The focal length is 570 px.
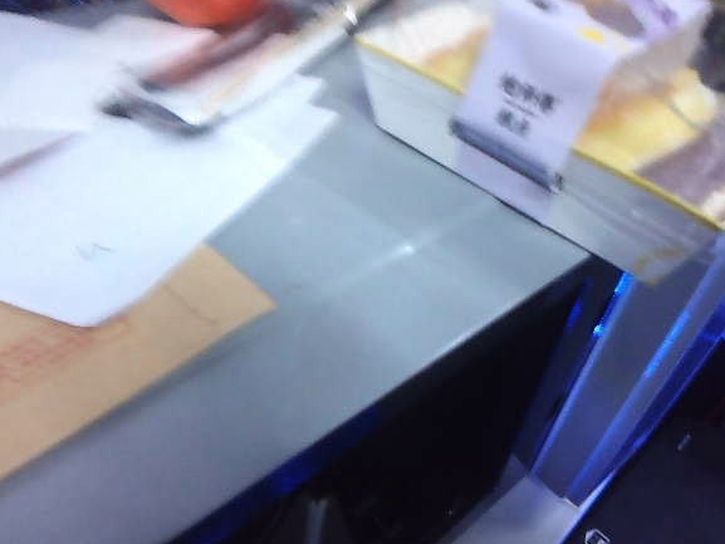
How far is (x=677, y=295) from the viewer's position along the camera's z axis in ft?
0.798

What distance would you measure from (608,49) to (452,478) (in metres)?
0.271

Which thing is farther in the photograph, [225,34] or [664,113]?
[225,34]

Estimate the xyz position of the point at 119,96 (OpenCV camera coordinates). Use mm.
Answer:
(-96, -70, 230)

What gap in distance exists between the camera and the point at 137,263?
167mm

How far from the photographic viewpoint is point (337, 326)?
0.516ft

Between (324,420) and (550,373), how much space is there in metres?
0.167

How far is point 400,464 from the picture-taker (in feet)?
1.173

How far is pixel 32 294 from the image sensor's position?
15.7 cm

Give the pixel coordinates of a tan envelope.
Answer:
[73,363]

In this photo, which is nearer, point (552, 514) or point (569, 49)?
point (569, 49)

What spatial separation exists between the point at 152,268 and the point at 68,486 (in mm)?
64

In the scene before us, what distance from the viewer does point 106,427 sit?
0.433 feet

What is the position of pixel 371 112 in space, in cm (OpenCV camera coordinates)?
(0.4, -6.7, 23.9)

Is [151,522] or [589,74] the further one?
[589,74]

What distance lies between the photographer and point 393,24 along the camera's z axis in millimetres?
212

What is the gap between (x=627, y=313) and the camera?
0.264 m

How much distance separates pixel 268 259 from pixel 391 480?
22.5 centimetres
